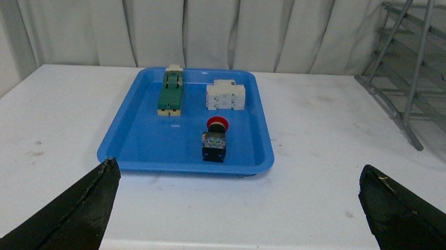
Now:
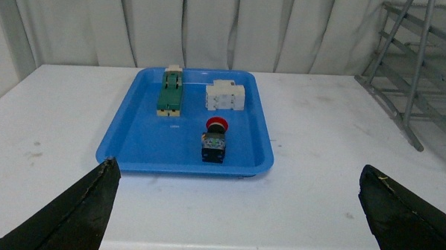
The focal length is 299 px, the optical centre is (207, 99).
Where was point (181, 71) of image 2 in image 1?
[182, 70]
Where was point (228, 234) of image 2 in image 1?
[229, 232]
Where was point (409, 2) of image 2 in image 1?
[409, 2]
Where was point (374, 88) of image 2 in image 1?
[373, 87]
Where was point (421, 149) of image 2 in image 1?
[421, 149]
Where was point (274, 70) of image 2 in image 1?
[274, 70]
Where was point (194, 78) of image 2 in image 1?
[194, 78]
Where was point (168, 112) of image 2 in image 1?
[168, 112]
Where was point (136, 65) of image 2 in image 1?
[136, 65]
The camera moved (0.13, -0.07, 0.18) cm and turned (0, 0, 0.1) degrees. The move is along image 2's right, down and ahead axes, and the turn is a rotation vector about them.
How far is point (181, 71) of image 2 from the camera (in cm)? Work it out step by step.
Match in image 1: (182, 70)
Lens distortion: small
With the camera's turn undone = (182, 70) rotated by (0, 0, -0.1) degrees = (182, 70)
Disparity in x = 182 - 181 = 1 px, too small to triangulate
Depth: about 62.4 cm
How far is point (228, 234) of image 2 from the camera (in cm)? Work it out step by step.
Match in image 1: (229, 232)
Lens distortion: small
With the camera's turn undone = (229, 232) rotated by (0, 0, -0.1) degrees = (229, 232)
Disparity in y = 232 - 234 = -2 px, too small to triangulate
Depth: about 36.4 cm
